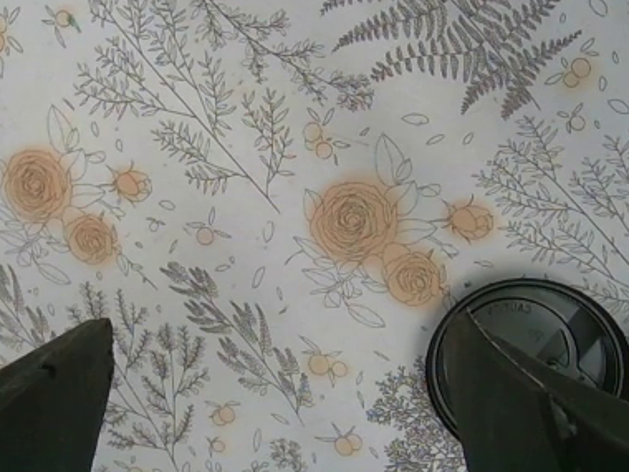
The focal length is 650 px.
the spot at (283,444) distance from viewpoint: 351mm.
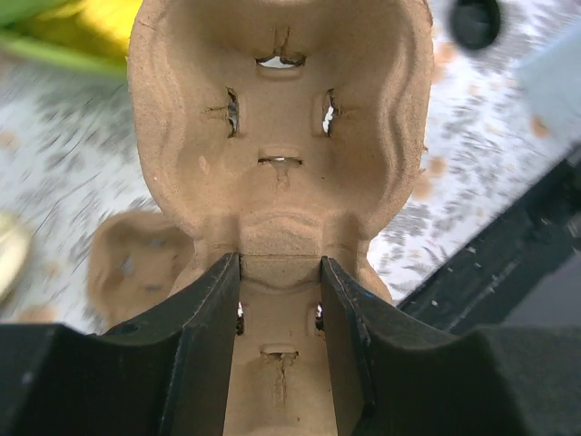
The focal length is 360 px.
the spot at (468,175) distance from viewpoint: 513mm.
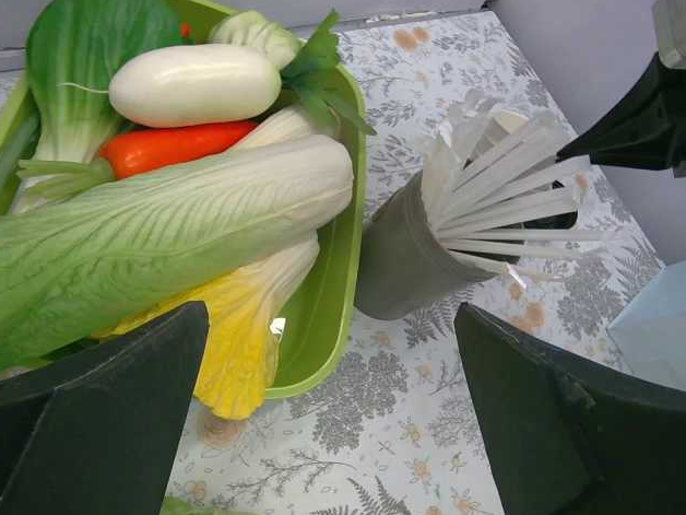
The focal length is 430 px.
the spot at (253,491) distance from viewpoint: 348mm.
